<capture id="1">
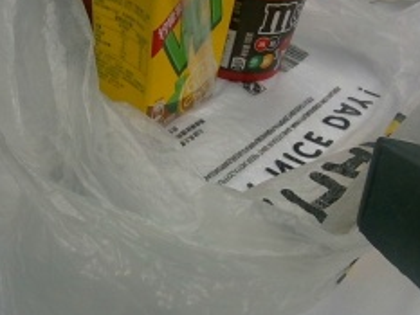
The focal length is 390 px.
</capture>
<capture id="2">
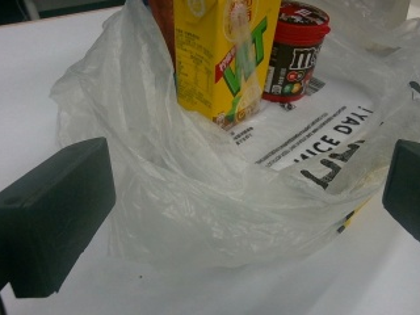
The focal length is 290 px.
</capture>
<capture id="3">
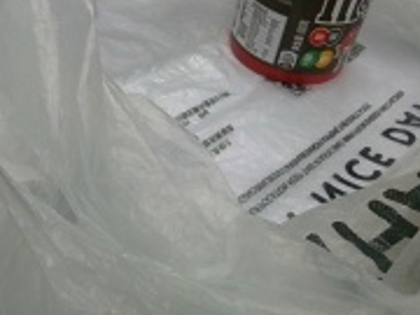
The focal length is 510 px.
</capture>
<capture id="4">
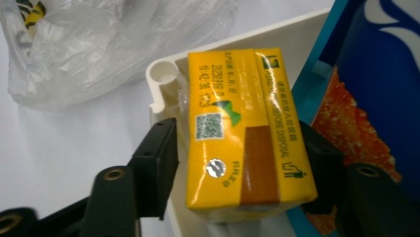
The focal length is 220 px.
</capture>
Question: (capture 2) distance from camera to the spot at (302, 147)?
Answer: around 23.1 centimeters

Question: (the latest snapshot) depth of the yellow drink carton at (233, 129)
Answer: around 7.0 centimeters

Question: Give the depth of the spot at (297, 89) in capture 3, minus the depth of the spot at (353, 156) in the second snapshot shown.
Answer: 9.6 centimeters

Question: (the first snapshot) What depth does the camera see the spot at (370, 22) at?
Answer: around 30.8 centimeters

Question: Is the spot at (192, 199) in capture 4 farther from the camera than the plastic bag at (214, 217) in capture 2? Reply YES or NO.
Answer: NO

